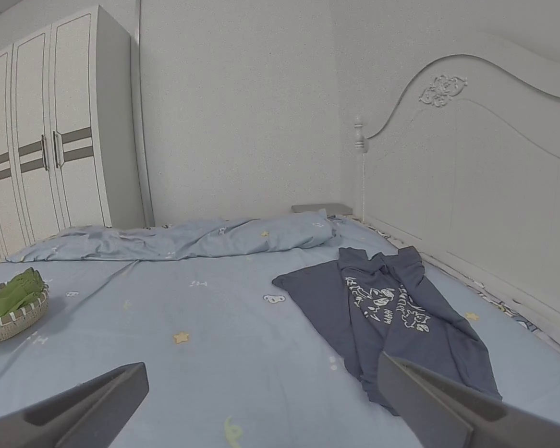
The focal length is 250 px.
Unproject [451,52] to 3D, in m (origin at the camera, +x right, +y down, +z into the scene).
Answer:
(0.519, -0.516, 0.587)

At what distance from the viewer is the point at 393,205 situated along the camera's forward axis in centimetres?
105.8

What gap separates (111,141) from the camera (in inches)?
54.93

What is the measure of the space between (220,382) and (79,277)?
71.3cm

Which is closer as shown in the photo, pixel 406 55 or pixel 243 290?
pixel 243 290

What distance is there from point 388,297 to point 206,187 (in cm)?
164.7

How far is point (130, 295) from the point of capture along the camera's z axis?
0.588m

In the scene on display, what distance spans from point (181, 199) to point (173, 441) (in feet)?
6.117

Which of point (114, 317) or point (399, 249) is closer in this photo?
point (114, 317)

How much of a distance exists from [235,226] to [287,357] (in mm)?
733

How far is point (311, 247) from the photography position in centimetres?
94.8

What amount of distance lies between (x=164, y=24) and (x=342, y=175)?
1879 millimetres

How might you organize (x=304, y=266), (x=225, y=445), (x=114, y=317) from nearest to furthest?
(x=225, y=445), (x=114, y=317), (x=304, y=266)

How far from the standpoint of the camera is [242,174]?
190.1 centimetres

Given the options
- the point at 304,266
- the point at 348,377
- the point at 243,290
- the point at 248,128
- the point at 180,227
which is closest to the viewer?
the point at 348,377

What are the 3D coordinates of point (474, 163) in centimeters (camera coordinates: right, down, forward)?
(53.7, -17.1, 58.8)

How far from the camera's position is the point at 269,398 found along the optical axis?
0.299 meters

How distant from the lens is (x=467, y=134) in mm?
600

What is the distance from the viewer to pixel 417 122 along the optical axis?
0.829 metres

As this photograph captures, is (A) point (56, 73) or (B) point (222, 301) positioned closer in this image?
(B) point (222, 301)

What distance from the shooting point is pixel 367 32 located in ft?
3.673

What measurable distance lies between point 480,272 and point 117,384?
0.802 metres

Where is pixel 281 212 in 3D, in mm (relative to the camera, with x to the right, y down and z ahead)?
(11, -88, 1983)
